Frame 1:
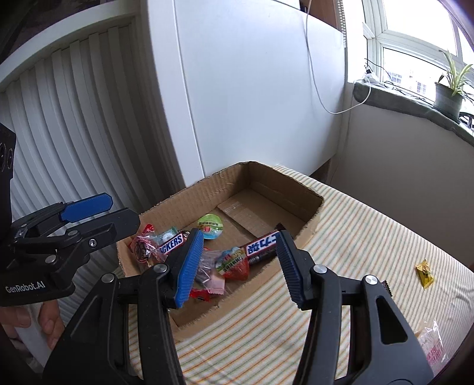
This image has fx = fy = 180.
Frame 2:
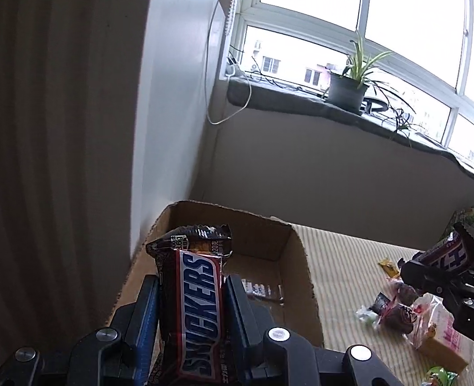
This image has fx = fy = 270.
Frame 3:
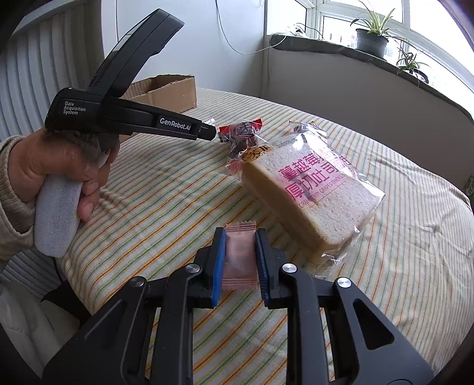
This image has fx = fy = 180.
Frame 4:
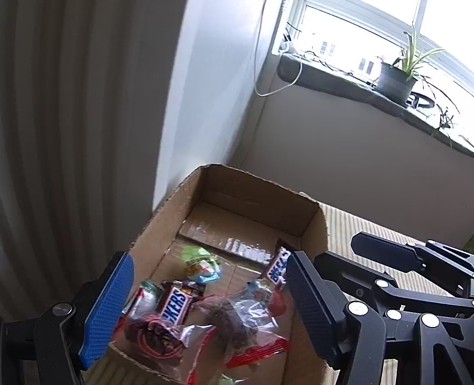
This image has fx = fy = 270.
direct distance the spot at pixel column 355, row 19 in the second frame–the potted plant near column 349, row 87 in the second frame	0.886 m
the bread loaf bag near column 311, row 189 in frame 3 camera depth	0.120 m
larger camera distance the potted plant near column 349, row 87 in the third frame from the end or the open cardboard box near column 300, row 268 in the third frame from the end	the potted plant
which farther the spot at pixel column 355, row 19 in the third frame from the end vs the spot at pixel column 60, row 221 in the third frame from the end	the spot at pixel column 355, row 19 in the third frame from the end
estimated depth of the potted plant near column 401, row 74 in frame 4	0.692 m
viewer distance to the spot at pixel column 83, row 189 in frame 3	0.112 m
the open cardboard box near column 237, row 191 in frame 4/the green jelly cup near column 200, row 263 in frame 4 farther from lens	the open cardboard box
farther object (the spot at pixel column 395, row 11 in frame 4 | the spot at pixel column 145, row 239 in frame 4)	the spot at pixel column 395, row 11 in frame 4
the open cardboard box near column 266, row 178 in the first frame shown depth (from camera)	0.307 m
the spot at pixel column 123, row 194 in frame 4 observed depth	0.244 m
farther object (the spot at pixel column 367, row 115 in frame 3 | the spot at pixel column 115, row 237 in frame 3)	the spot at pixel column 367, row 115 in frame 3
